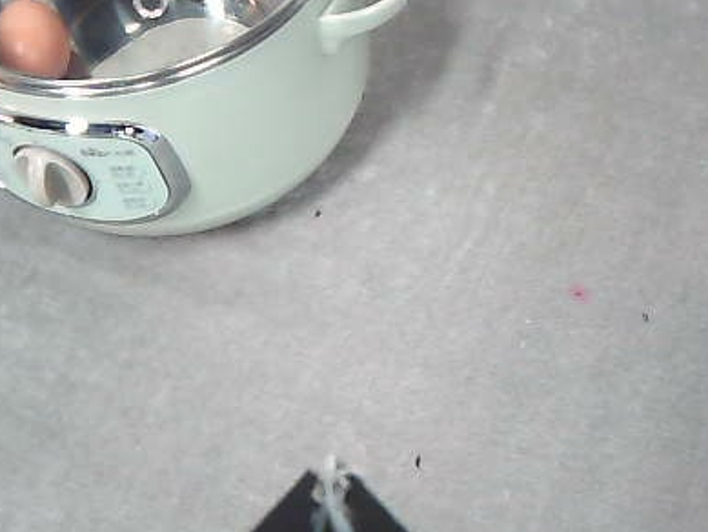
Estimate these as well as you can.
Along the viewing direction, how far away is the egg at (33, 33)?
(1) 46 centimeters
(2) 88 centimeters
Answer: 1
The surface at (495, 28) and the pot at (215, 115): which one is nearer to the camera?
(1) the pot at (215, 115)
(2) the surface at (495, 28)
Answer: 1
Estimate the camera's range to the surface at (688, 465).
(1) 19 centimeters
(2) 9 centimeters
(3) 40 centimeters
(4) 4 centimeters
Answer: 3
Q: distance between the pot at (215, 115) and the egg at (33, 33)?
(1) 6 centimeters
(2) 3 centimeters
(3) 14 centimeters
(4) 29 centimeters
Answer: 3
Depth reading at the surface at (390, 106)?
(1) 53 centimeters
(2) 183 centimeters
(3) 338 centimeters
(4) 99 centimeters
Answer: 1
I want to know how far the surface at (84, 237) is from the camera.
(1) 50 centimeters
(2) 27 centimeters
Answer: 1
